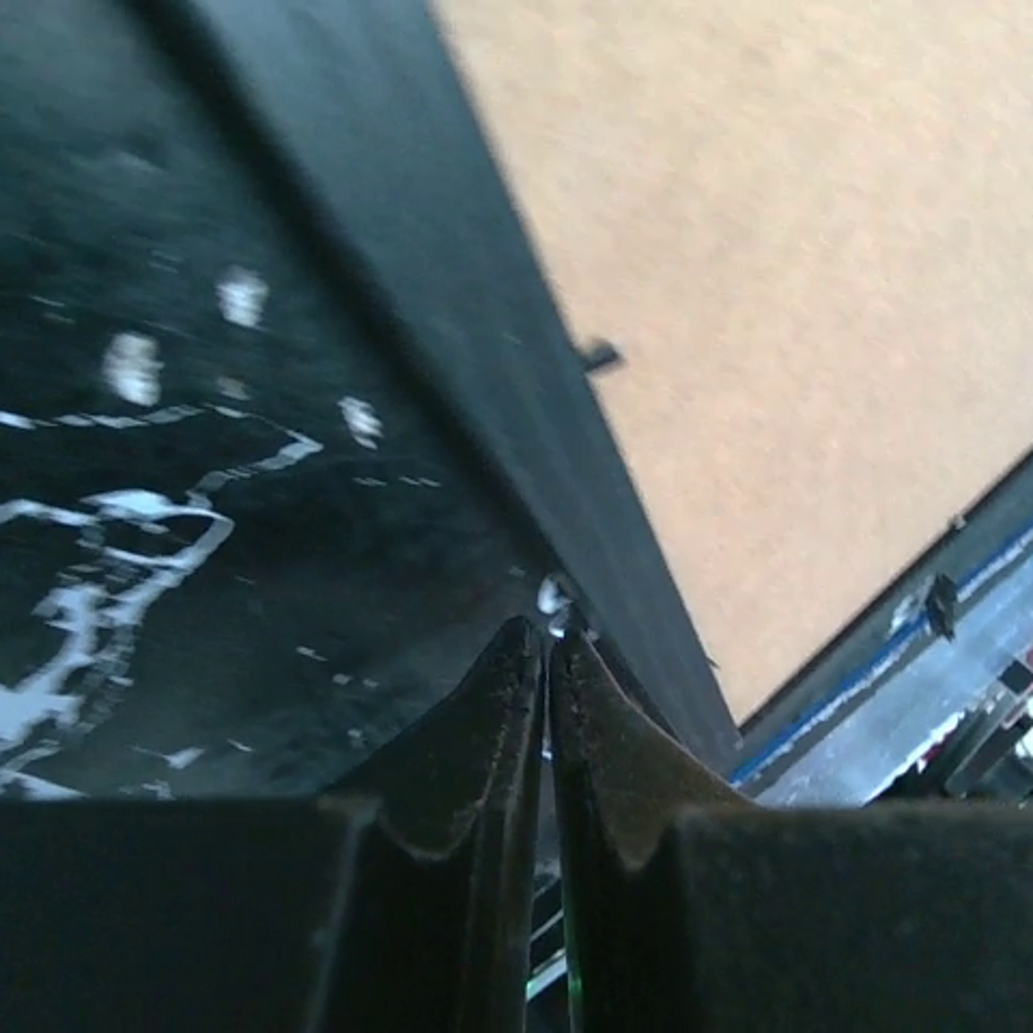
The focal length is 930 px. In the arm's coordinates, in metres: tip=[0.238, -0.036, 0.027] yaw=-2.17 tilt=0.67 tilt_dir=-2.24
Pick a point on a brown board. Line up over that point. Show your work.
Brown board: at (881, 205)
Where the gripper would land: (502, 591)
Offset right in the image ≈ 0.078 m
Offset up in the image ≈ 0.041 m
Image right, in the arm's axes = (cos(yaw), sin(yaw)) = (cos(-2.17), sin(-2.17)) = (-0.564, -0.826)
Image up, in the arm's axes = (-sin(yaw), cos(yaw)) = (0.826, -0.564)
Move = offset right * image right + offset up * image up = 0.078 * (-0.564, -0.826) + 0.041 * (0.826, -0.564) = (-0.010, -0.088) m
Goal = tip + move = (0.238, -0.036) + (-0.010, -0.088) = (0.228, -0.124) m
Length of the move = sqrt((-0.010)^2 + (-0.088)^2) = 0.089 m
Lined up already (within 0.02 m)? 0.089 >= 0.02, so no
